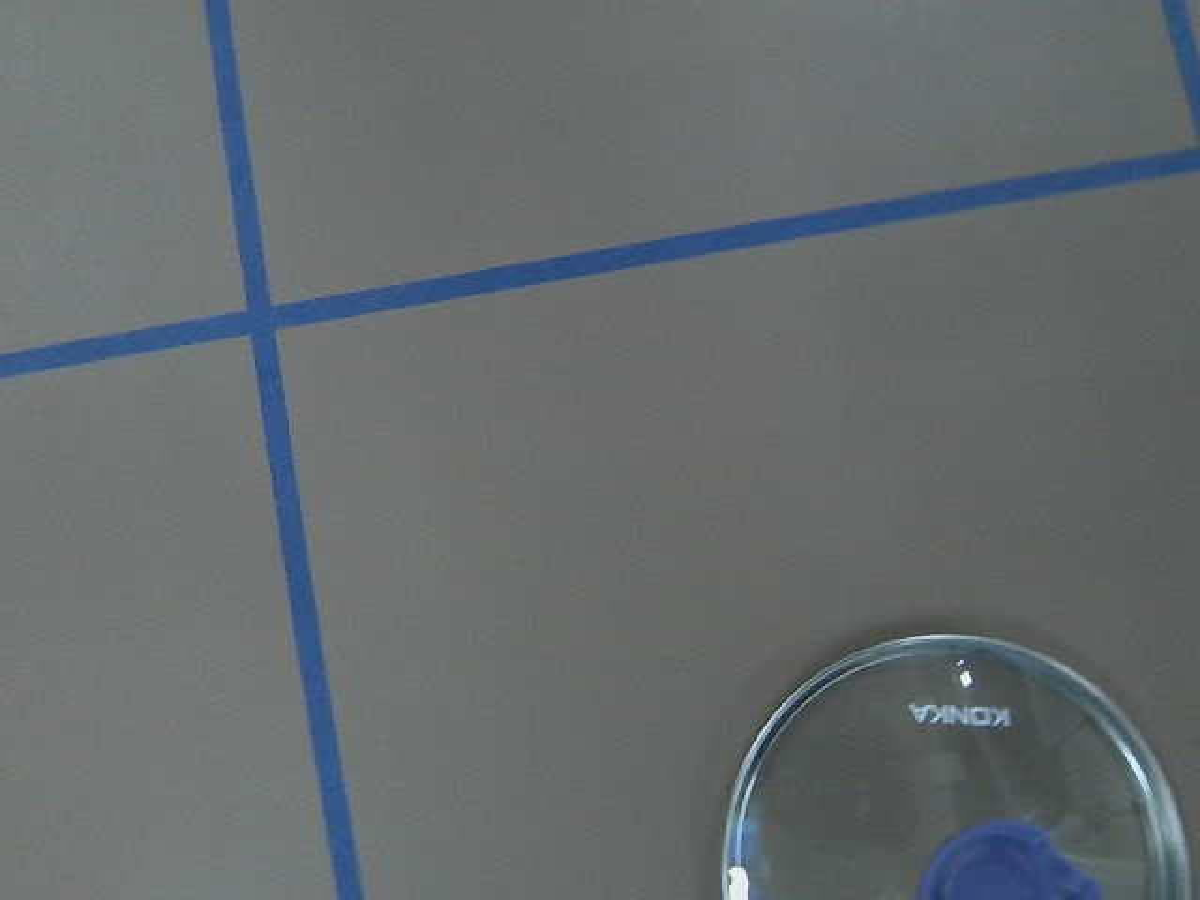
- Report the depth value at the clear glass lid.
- The depth is 341 millimetres.
